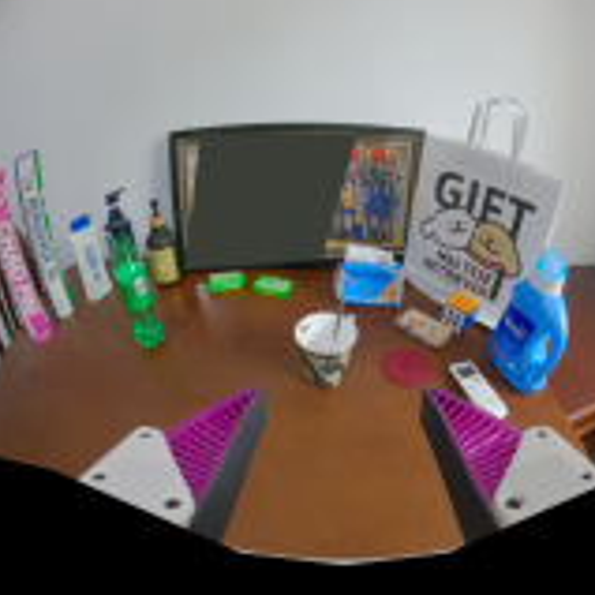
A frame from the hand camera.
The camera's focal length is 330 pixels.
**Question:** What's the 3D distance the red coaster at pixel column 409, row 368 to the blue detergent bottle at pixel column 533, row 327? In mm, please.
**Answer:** 224 millimeters

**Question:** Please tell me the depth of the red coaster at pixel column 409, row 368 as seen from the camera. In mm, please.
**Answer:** Roughly 537 millimeters.

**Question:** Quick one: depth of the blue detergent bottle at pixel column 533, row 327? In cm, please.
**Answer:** 42.0 centimeters.

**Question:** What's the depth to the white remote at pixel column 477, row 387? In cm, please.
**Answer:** Around 46.7 centimeters.

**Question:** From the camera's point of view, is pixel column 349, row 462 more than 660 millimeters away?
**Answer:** no

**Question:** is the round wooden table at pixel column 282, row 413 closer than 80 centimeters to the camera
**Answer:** yes

